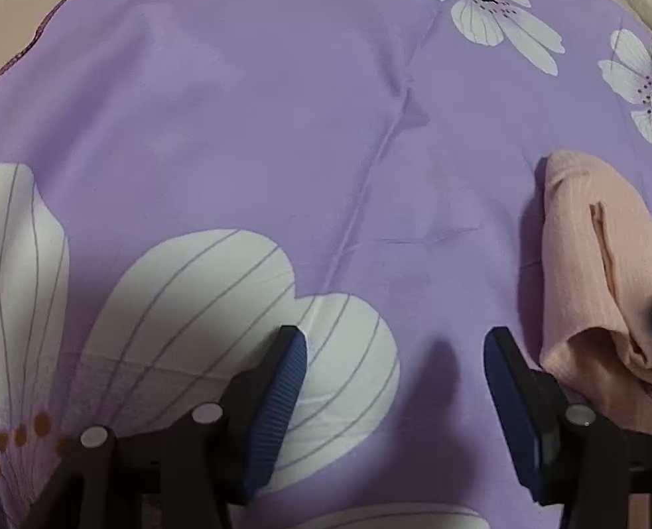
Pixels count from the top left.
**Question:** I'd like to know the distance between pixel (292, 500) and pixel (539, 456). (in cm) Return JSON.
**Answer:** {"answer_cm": 6.7}

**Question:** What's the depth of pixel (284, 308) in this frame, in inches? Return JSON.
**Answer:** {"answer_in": 4.9}

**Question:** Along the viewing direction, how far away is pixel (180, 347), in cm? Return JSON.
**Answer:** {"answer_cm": 10.8}

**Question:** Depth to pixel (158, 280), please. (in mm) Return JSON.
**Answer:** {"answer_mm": 112}

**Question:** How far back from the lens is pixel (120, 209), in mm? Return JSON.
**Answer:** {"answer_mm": 117}

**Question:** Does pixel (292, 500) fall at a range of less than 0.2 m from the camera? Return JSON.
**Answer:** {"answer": true}

